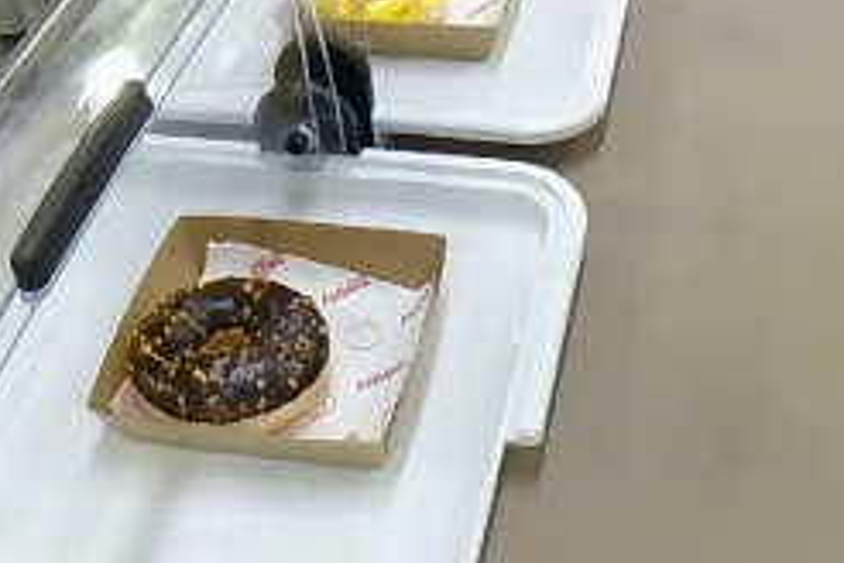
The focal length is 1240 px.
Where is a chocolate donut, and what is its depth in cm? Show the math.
Position in the image: (235, 351)
Edges: (132, 351), (327, 351)
Size in the image = 327 - 132 = 195 px
Physical size: about 9.1 cm
Distance = focal length * physical size / size in the image = 1240 * 9.1 / 195 = 57.9 cm
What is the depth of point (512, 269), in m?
0.616
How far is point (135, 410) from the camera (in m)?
0.528
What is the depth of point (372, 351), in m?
0.581
